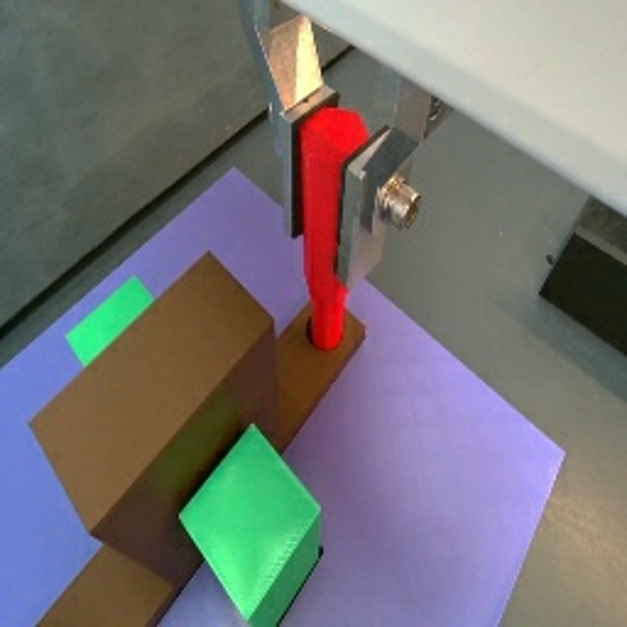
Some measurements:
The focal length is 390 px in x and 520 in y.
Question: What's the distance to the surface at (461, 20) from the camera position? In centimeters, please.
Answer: 6.3

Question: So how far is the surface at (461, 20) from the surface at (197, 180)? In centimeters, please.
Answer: 30.8

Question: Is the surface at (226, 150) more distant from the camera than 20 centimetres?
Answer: Yes

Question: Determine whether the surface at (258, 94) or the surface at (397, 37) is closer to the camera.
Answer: surface at (397, 37)

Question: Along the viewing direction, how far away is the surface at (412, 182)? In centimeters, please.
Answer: 33.6

